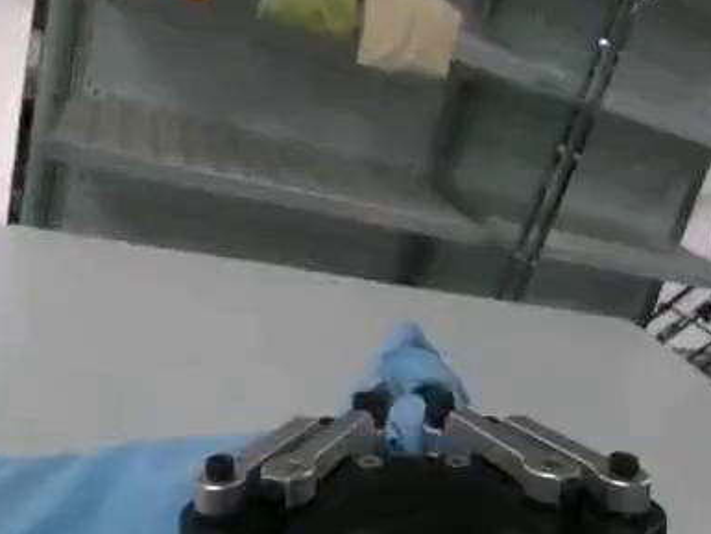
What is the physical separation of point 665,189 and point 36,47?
1818mm

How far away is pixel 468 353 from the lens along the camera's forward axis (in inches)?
23.50

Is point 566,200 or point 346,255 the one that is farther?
point 566,200

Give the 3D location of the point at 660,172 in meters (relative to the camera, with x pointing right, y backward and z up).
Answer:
(0.971, -1.909, 0.300)

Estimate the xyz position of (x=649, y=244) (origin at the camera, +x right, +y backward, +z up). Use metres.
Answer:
(0.886, -1.815, 0.067)

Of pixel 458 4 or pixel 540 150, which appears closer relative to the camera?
pixel 458 4

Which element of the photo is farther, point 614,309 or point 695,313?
point 695,313

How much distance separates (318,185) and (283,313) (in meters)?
0.713

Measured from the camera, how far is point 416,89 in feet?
5.095

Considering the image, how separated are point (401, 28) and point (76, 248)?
78.0 centimetres

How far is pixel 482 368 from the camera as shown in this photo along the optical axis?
577 millimetres

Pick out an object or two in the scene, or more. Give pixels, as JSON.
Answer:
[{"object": "blue fabric", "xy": [410, 388]}]

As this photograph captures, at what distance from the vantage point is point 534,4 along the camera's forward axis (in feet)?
4.951

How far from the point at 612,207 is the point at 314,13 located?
1.257 m

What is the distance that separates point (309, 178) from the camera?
1276 mm

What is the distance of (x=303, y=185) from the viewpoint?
120.5 centimetres

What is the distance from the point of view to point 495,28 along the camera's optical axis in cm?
152.3

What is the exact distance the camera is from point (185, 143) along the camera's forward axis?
4.069 ft
